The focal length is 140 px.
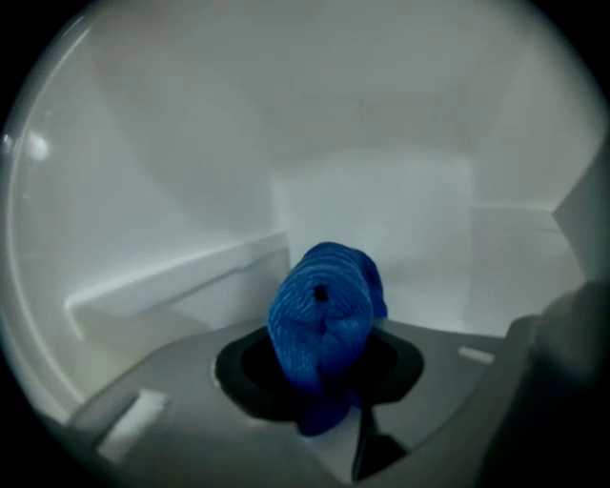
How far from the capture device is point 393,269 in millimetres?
128

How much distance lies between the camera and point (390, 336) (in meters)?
0.057

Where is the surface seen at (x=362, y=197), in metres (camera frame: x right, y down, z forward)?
(0.049, -0.043, 0.128)

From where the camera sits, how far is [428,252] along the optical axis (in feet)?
0.387

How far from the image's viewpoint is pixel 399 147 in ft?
0.367

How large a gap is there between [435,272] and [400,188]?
3.53 inches

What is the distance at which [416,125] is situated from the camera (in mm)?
101

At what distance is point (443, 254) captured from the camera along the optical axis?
11.3 cm

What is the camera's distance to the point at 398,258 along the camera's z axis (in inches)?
4.95

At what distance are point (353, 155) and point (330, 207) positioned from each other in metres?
0.055

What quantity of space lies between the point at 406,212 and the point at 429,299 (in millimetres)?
94

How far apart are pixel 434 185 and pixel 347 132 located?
0.328ft

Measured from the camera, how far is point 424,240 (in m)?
0.118

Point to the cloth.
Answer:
(323,315)

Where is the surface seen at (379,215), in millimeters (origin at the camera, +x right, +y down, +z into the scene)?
(65, -25, 127)
